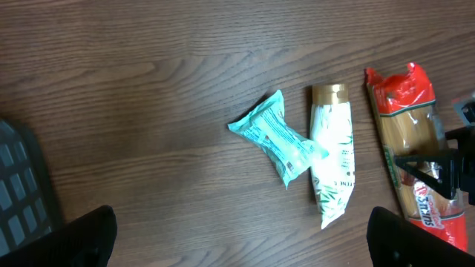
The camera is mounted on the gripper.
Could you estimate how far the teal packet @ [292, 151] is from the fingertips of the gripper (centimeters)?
24.6 centimeters
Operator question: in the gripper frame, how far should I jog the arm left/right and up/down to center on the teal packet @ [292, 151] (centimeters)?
7.4 centimeters to the right, 9.4 centimeters down
